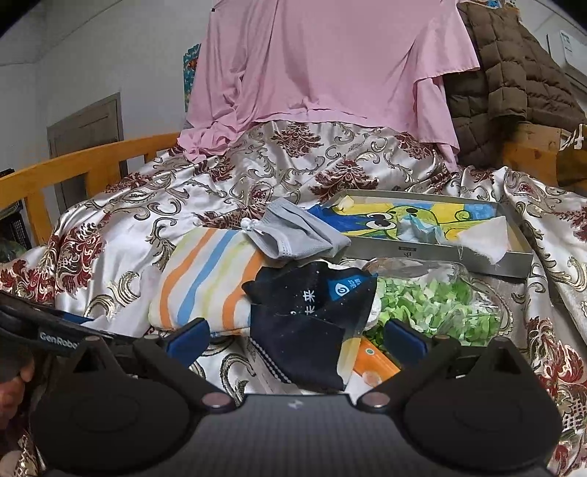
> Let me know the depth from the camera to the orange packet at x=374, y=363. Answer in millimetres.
177 millimetres, roughly.
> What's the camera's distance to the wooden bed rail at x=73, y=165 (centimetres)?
I'd estimate 43.5 centimetres.
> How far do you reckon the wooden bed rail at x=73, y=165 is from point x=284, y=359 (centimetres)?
Somewhere around 63.1 centimetres.
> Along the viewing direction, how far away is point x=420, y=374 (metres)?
Approximately 0.066 metres.
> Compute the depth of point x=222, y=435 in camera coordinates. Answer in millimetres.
It's 44 millimetres away.
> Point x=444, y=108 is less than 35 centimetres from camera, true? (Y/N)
N
